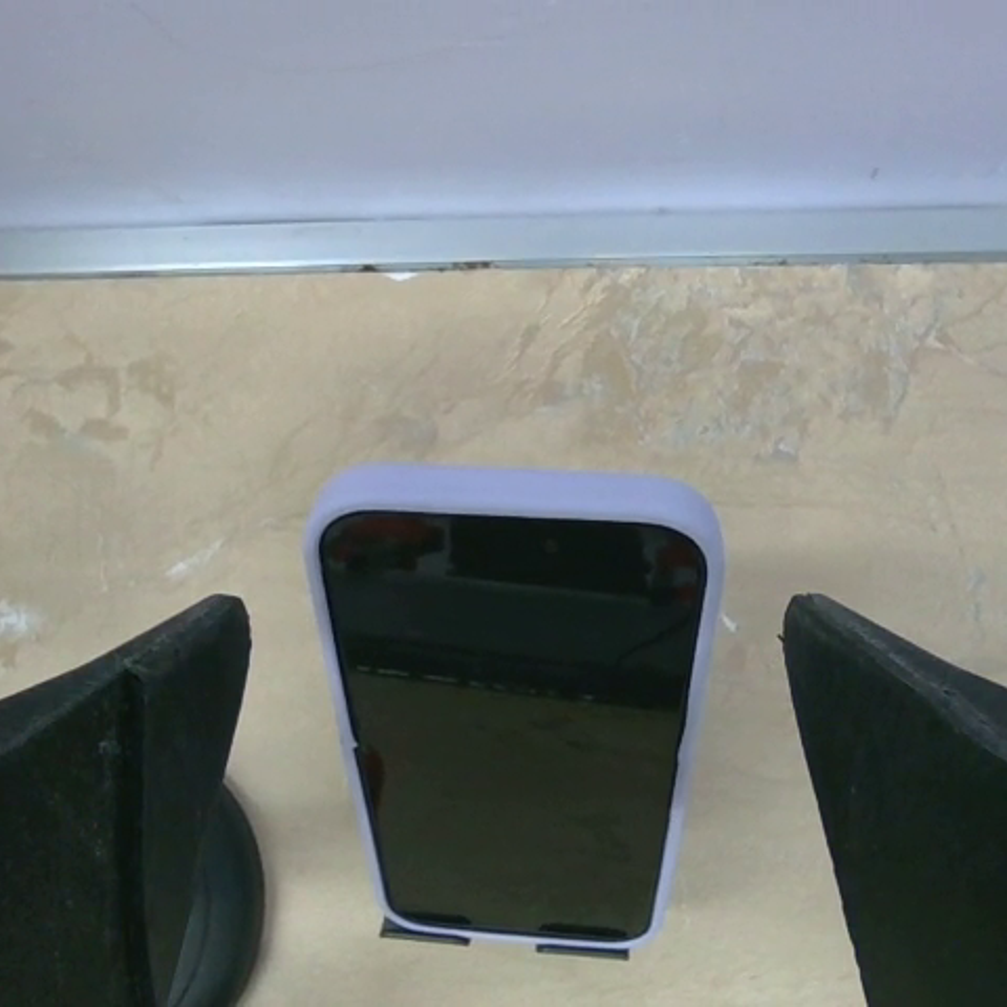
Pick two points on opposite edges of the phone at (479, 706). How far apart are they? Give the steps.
Actual span: about 7.3 cm
Opposite edges: (336, 701), (699, 715)
Span in the image = sqrt((699 - 336)^2 + (715 - 701)^2) = 363 px
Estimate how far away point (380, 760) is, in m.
0.199
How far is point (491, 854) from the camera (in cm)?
22.0
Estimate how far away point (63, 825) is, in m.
0.090
